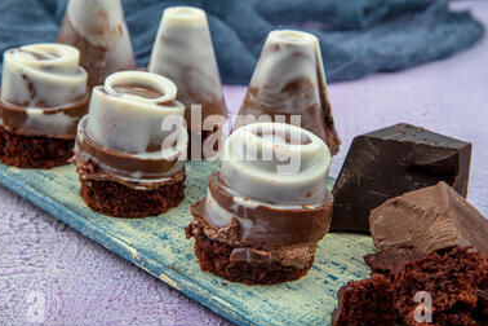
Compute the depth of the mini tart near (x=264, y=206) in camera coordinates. I'd estimate 299 mm.
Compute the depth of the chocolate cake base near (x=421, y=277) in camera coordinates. I'd estimate 288 mm.
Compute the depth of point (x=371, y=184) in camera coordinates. I'd estimate 333 mm.
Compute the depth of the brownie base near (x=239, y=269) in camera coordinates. I'd estimate 308 mm.
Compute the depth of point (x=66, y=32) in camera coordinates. I'd estimate 394 mm.
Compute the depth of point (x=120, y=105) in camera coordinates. I'd estimate 326 mm.
